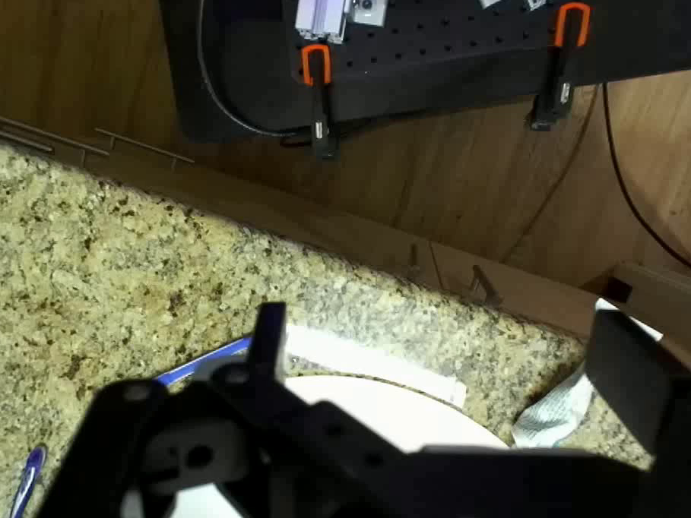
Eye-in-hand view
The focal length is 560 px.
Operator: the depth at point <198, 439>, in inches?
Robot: approx. 4.4 in
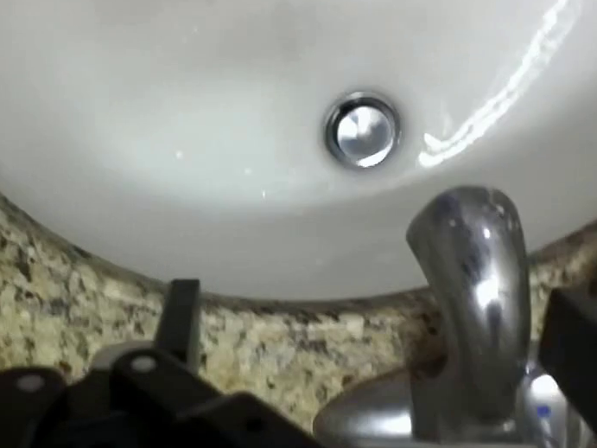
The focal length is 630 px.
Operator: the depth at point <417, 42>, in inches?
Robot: approx. 11.9 in
